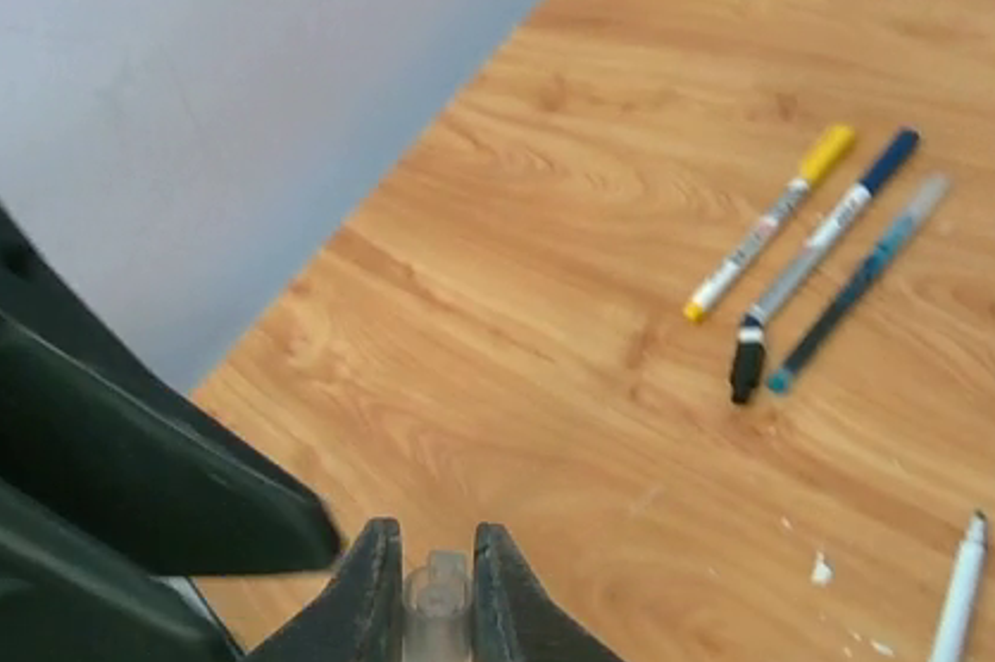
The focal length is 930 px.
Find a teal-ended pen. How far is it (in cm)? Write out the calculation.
Location: (934, 189)
Endpoints: (775, 392), (944, 176)
Span in the image = √((944 − 775)² + (392 − 176)²) = 274 px
Real span ≈ 14.4 cm
Distance = focal length × real span / span in the image = 930 × 14.4 / 274 = 48.9 cm
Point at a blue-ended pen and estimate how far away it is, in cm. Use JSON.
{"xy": [748, 360], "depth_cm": 46.5}
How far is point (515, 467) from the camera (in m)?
0.521
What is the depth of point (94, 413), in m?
0.160
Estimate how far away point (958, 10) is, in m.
0.531
